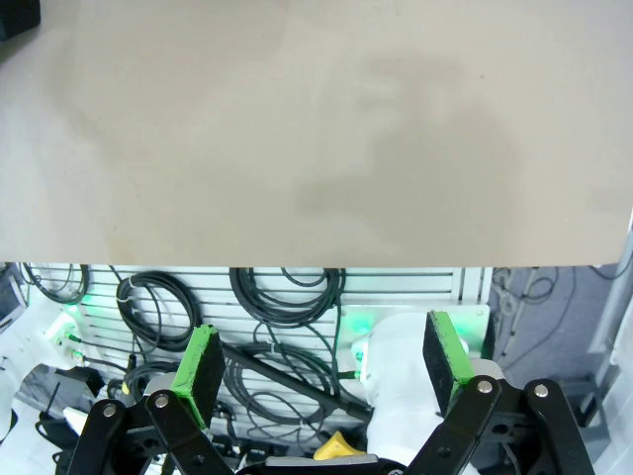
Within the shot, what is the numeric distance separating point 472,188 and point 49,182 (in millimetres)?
510

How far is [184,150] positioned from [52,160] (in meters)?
0.216

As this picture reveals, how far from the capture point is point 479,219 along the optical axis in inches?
12.27

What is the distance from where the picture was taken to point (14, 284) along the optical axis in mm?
719

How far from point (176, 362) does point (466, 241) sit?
0.617 metres

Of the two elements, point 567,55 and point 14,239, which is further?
point 14,239

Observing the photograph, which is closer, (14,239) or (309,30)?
(309,30)

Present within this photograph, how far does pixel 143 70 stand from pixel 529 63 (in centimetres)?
36.5

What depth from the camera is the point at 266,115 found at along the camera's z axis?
30.7 centimetres

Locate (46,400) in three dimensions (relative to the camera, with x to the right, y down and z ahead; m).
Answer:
(-2.458, 1.392, 2.366)

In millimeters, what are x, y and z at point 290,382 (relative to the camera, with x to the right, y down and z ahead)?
(-49, 243, 611)

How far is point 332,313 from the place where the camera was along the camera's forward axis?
0.561 meters

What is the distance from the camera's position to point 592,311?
1.277 meters

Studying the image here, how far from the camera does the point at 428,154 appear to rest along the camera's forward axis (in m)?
0.296

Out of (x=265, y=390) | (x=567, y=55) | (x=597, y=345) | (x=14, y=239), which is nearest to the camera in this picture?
(x=567, y=55)

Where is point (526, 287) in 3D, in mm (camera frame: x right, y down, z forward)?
(862, 167, 1298)

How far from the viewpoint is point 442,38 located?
0.820 ft

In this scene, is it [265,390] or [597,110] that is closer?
[597,110]

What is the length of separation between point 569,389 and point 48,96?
7.133 ft

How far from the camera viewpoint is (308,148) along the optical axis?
314 millimetres

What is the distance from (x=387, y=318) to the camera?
0.538 metres

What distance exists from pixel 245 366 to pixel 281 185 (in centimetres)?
40.2

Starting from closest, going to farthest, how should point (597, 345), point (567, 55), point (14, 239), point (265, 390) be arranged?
point (567, 55) → point (14, 239) → point (265, 390) → point (597, 345)
